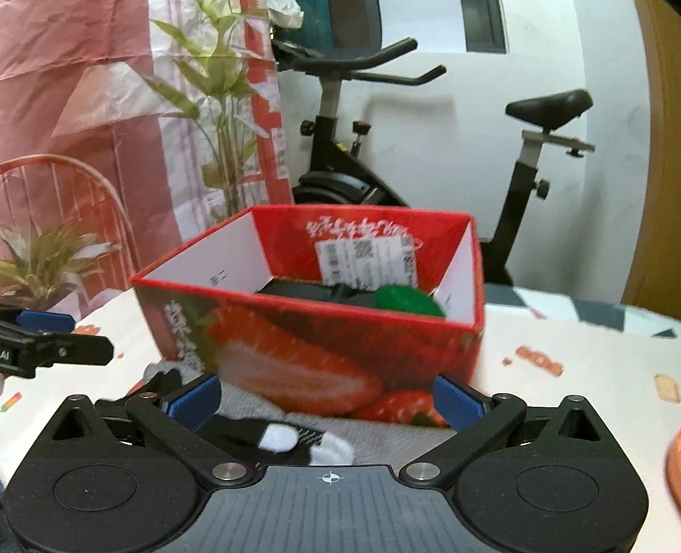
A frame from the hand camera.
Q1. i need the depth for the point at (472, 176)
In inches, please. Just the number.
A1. 40.0

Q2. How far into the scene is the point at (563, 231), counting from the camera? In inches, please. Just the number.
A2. 37.2

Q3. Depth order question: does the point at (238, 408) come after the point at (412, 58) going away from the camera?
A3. No

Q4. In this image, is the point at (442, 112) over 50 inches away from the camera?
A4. No

